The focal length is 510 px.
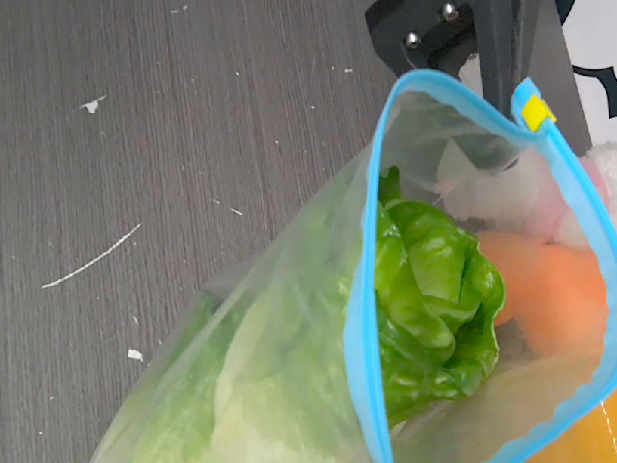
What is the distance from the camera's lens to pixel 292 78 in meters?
0.541

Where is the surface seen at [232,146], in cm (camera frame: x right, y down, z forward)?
(-6.1, -6.5, 49.2)

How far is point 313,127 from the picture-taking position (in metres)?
0.527

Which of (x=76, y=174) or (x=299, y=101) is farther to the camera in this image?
(x=299, y=101)

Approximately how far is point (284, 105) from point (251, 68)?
0.042 m

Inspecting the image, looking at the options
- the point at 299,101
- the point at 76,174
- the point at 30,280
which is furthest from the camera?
the point at 299,101

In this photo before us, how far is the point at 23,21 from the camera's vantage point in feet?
1.577

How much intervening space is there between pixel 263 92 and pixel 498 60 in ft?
1.086

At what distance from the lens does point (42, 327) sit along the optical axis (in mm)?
393

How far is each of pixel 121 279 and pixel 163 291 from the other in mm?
28

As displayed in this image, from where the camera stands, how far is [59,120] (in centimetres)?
45.6

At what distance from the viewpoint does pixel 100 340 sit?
398 mm

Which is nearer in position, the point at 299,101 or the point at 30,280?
the point at 30,280

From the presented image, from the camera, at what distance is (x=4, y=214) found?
0.417m

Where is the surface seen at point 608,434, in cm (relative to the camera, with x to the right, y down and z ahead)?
(33.0, 20.8, 48.5)

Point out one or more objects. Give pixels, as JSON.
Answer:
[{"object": "yellow slider", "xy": [535, 113]}]

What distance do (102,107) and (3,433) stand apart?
0.239 metres

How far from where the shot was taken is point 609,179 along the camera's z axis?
506 mm
